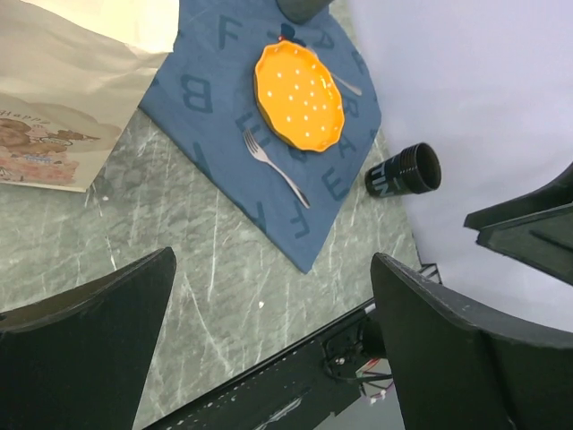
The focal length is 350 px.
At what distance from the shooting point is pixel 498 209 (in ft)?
1.112

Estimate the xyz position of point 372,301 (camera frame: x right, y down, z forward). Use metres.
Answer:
(0.160, 0.155, 0.645)

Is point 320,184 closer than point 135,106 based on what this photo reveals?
No

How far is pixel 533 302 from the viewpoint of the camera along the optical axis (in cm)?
66.3

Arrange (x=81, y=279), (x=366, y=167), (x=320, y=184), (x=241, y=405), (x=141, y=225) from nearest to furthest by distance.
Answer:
(x=81, y=279) → (x=141, y=225) → (x=241, y=405) → (x=320, y=184) → (x=366, y=167)

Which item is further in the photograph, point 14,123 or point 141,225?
point 141,225

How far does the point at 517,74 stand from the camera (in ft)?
1.981

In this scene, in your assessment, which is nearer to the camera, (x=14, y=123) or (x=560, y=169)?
(x=14, y=123)

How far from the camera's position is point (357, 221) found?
661 millimetres

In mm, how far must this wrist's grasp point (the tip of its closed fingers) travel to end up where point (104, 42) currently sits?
124

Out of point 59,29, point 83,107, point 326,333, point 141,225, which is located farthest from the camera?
point 326,333

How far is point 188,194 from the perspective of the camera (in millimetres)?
458

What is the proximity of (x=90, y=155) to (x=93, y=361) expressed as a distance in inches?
9.34

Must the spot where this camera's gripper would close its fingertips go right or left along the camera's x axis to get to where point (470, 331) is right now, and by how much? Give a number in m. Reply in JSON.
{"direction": "right", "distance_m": 0.043}

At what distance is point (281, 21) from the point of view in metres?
0.624

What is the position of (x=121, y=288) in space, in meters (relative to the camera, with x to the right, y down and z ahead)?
(-0.048, 0.021, 0.103)

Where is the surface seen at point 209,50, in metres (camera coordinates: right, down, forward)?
(-0.111, -0.246, 0.515)

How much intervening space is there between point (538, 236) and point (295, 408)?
393mm

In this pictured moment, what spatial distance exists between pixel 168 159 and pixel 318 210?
0.259 m

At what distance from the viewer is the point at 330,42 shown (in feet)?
2.303

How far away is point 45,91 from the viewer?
18.6 centimetres

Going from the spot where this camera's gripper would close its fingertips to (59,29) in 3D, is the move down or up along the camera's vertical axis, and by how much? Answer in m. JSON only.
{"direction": "up", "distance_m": 0.098}

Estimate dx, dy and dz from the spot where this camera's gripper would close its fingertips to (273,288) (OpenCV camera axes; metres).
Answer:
(-0.011, 0.087, 0.365)

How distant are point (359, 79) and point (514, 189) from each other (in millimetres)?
376

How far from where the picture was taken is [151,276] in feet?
0.413

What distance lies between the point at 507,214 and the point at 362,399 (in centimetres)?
40.1

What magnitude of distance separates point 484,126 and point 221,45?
1.645 feet
